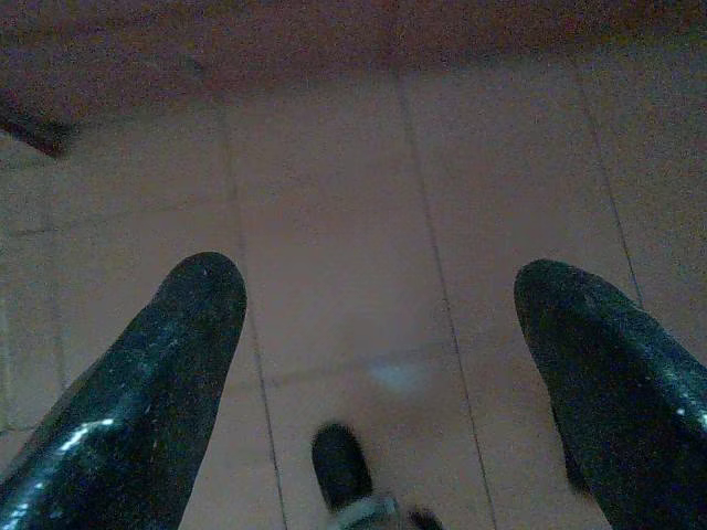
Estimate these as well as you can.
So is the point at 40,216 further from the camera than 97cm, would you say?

No.

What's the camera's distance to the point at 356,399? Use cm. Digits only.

65.1

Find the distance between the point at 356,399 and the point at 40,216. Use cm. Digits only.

57.0

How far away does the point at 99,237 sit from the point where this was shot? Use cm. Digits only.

68.7

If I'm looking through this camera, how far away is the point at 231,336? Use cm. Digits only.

9.3

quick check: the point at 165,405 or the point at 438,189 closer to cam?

point at 165,405

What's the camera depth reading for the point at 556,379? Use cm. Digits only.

8.6

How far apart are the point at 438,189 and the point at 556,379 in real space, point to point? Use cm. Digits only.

63.5

